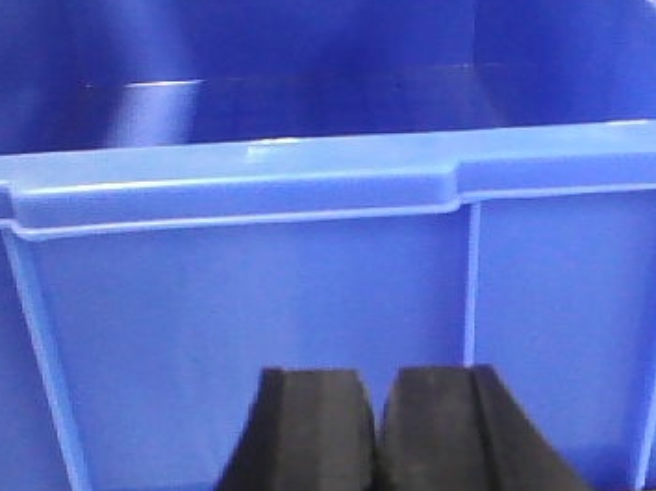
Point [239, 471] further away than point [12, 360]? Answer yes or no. No.
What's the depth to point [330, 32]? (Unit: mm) 700 mm.
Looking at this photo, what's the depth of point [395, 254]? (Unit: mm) 286 mm.
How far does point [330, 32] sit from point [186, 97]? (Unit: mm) 121 mm.
